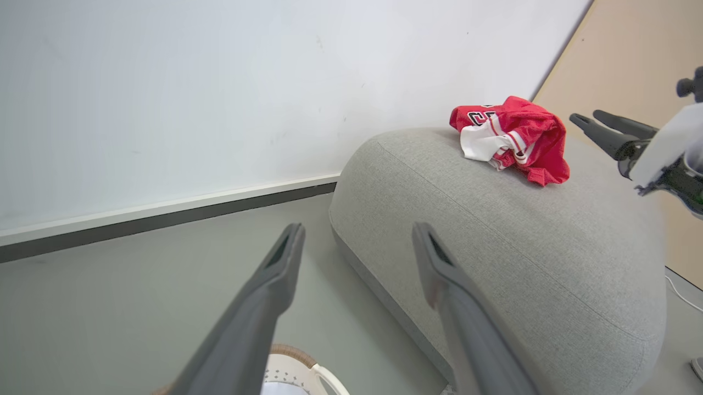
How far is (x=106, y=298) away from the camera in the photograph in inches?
17.95

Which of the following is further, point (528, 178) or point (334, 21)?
point (334, 21)

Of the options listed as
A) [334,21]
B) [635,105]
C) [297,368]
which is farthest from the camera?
[635,105]

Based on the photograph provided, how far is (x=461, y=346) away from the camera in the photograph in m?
0.07

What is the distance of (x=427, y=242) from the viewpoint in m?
0.09

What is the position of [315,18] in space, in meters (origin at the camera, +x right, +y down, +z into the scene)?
(-0.076, -0.388, 0.532)

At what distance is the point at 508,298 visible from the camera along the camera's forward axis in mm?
348

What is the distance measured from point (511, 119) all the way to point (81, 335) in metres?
0.78

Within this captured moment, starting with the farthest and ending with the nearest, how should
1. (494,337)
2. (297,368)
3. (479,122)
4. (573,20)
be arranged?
1. (573,20)
2. (479,122)
3. (297,368)
4. (494,337)

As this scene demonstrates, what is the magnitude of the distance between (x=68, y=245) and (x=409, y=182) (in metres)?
0.67

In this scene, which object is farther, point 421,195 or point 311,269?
point 311,269

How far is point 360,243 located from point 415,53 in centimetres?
57.7

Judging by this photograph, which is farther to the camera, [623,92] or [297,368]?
[623,92]

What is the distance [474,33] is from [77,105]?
1020 mm

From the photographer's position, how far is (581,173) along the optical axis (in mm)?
534

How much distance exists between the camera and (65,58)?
1.152 ft

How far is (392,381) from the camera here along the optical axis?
1.591ft

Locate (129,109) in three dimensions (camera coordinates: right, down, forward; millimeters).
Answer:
(-378, -170, 437)

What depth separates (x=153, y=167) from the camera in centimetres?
52.0

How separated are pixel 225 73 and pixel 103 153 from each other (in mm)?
257

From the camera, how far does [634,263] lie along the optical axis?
359mm

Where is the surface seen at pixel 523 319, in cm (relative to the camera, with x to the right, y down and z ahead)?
(21.8, 14.2, 33.8)

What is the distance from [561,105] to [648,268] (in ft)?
3.85
